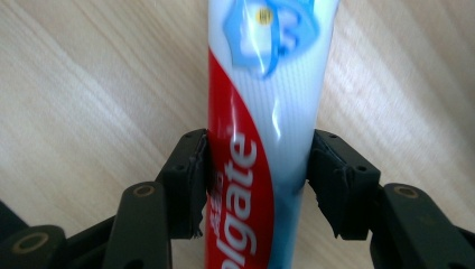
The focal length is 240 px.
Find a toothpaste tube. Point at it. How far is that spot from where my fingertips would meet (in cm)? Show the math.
Where the fingertips would meet: pixel (256, 148), depth ≈ 11.2 cm
Toothpaste tube: pixel (271, 34), depth ≈ 6.7 cm
Ahead = object depth − fingertip depth = 6.7 − 11.2 = -4.5 cm
Right of the fingertips ≈ 0.1 cm
Down from the fingertips ≈ -3.4 cm
Total distance = √(ahead² + right² + down²) = √((-4.5)² + 0.1² + (-3.4)²) = 5.6 cm
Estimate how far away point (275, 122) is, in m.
0.072
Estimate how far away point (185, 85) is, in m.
0.111
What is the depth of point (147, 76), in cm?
11.1
